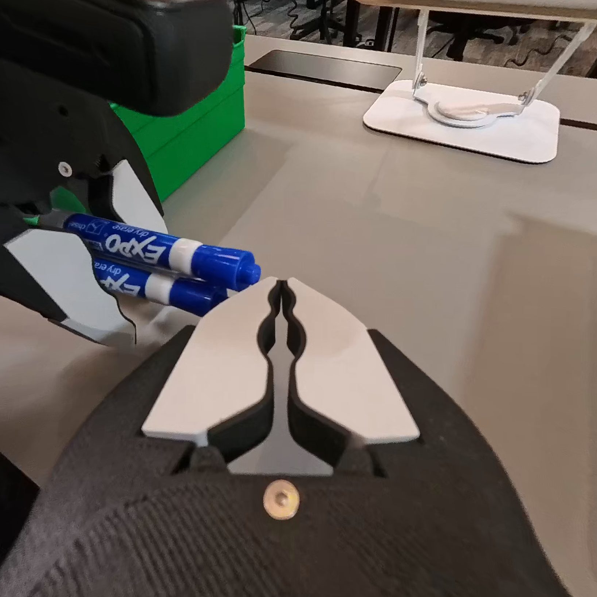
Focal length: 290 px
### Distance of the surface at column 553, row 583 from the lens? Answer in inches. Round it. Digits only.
2

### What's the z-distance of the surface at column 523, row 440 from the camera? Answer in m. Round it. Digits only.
0.18

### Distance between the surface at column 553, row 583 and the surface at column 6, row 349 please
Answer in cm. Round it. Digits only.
30

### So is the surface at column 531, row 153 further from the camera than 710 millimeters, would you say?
No.

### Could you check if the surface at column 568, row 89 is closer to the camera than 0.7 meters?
Yes.

